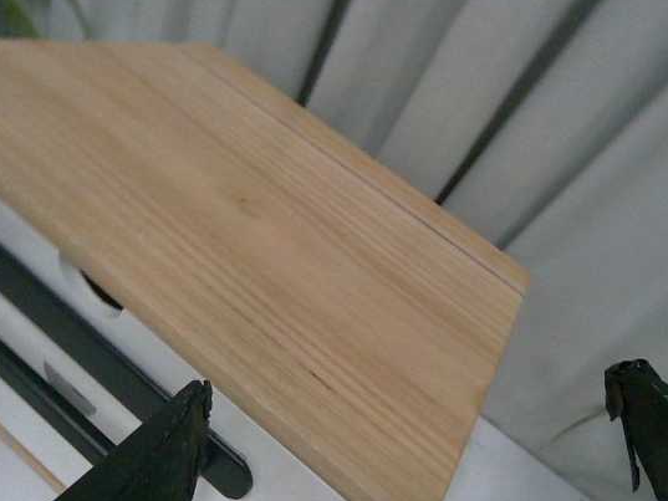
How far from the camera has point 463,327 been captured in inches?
11.46

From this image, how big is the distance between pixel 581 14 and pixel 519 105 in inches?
2.87

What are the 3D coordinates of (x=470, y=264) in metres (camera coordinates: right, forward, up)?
(0.101, 0.361, -0.010)

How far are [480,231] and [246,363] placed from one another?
306 mm

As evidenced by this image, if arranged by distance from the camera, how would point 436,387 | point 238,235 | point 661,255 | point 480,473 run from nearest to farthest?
point 436,387
point 238,235
point 661,255
point 480,473

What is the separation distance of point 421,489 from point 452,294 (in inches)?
5.87

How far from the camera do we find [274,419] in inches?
7.39

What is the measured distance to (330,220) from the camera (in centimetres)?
32.1

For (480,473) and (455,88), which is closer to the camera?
(455,88)

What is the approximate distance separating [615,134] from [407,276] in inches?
7.89

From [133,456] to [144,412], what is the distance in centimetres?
15.7

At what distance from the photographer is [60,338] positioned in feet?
0.769

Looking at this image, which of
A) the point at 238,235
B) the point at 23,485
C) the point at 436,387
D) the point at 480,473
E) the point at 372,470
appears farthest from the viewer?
the point at 480,473

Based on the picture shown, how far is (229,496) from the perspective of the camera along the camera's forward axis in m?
0.216

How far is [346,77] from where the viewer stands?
17.85 inches

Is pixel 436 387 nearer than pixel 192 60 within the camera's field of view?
Yes

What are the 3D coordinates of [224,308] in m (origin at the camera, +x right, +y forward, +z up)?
(-0.048, 0.219, -0.026)

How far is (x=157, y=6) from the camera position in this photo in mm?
530

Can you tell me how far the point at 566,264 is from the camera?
42.6cm

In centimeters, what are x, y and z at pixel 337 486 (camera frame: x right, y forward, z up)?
(0.1, 18.3, -8.9)

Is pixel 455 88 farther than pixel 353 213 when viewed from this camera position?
Yes

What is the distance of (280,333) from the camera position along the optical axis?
8.72 inches

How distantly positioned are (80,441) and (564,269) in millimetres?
388
